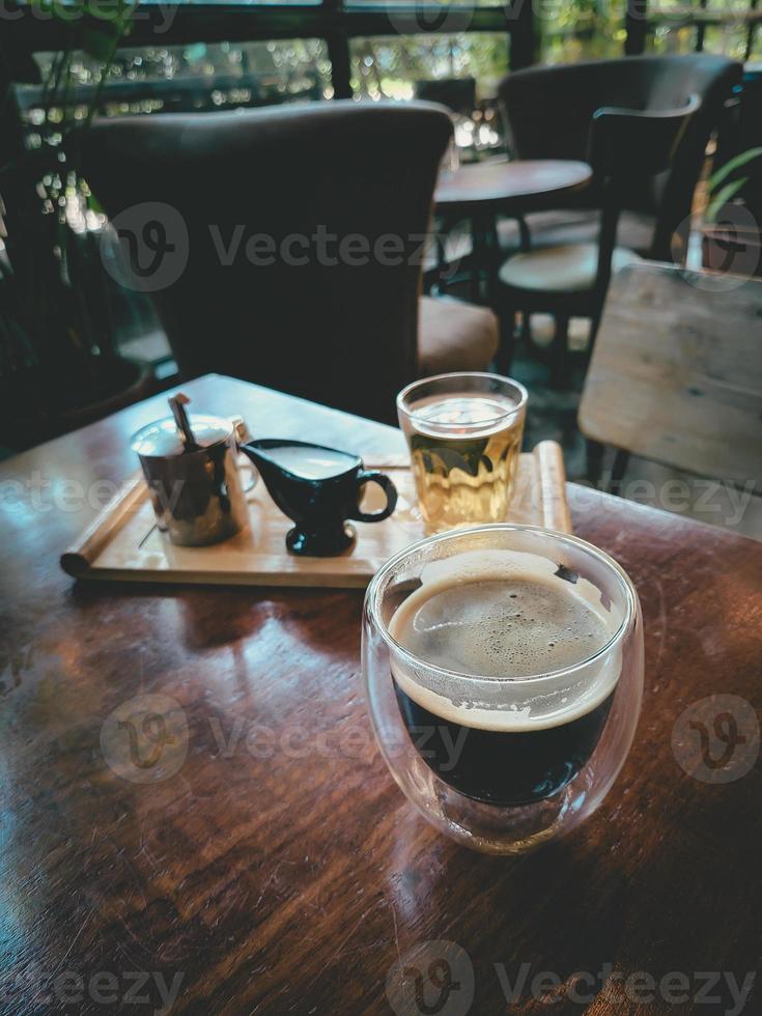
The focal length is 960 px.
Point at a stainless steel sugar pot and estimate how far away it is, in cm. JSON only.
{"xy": [193, 475], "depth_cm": 53.6}
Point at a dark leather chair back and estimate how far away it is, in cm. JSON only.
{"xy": [308, 229], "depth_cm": 112.5}
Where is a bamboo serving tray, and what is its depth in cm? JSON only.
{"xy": [269, 528], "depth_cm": 57.1}
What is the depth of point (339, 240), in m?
1.127
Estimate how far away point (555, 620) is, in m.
0.376
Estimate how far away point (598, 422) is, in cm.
85.7
